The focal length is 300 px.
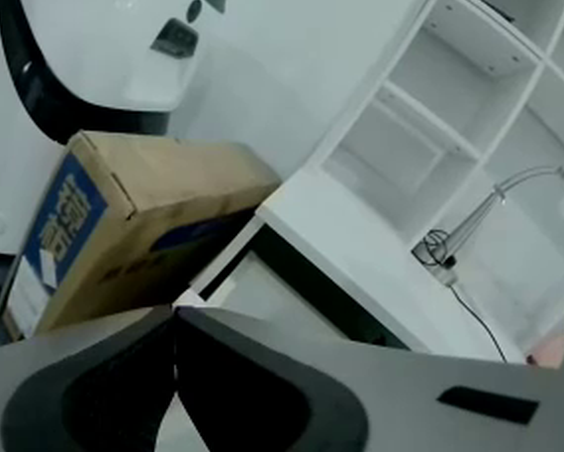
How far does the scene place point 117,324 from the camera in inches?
3.47

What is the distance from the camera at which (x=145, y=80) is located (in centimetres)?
50.8

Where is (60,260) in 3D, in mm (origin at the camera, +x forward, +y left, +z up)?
(362, 313, -66)

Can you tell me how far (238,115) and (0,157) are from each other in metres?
0.690

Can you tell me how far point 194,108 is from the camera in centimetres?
91.4

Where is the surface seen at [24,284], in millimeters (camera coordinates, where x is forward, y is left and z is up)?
(415, 445, -133)

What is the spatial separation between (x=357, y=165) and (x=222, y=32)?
585 mm

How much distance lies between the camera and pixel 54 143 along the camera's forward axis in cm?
41.2

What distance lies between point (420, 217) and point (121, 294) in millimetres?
659

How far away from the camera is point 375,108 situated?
0.828 m

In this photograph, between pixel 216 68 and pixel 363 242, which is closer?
pixel 363 242

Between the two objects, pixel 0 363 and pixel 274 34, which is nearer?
pixel 0 363

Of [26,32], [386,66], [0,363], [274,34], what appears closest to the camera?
[0,363]

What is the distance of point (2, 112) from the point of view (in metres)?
0.333

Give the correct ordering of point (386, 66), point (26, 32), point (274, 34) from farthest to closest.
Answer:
point (274, 34)
point (386, 66)
point (26, 32)

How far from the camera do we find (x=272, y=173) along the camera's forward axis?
832 millimetres

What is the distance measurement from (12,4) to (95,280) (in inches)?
19.28

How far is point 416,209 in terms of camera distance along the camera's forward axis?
2.549 ft

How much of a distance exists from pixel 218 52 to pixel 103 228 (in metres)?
0.773

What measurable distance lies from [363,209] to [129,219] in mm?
555

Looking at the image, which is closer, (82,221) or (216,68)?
(82,221)

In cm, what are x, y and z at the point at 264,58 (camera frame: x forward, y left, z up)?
(83.3, 2.8, 50.1)

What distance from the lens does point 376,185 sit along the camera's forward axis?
34.60 inches
